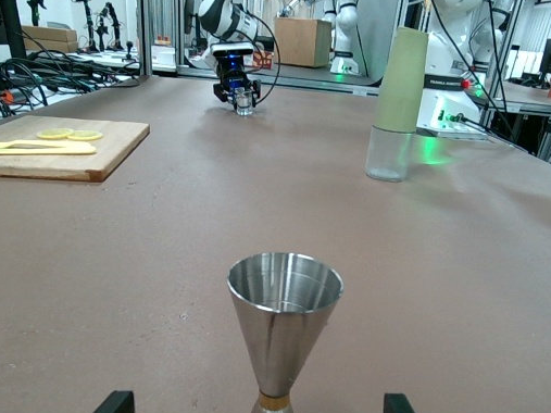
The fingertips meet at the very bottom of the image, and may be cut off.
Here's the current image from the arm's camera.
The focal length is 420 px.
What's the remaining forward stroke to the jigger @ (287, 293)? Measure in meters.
Roughly 0.028 m ahead of the tips.
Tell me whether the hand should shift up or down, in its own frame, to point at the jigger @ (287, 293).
Move the gripper up.
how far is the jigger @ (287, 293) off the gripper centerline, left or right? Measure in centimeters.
Best guess: 1.0 cm to the right.
